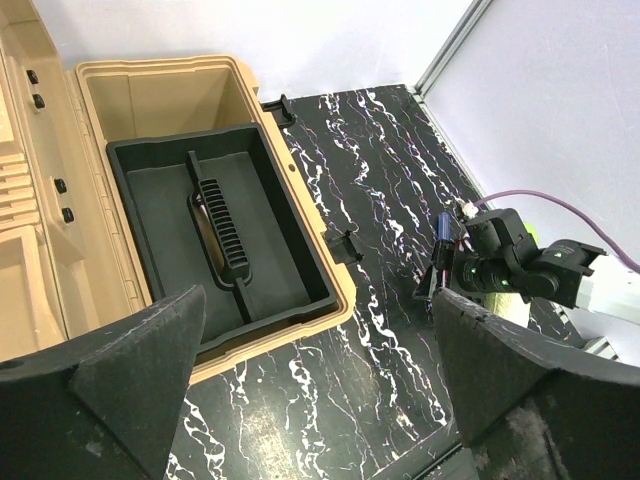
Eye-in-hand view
Question: Compared with the jaws, is the toolbox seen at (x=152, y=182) on the left or the right?
A) right
B) left
Answer: B) left

Question: Which way is the black tray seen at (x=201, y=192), left or right of the gripper jaws?
A) left
B) right
Answer: A) left

Question: How far must the end effector move forward until its tips are level with the black tray?
A) 54.7 cm
B) 27.8 cm
Answer: B) 27.8 cm

Question: if the hand moves 74 cm straight ahead, does it still fall short of the toolbox
A) No
B) Yes
Answer: A) No

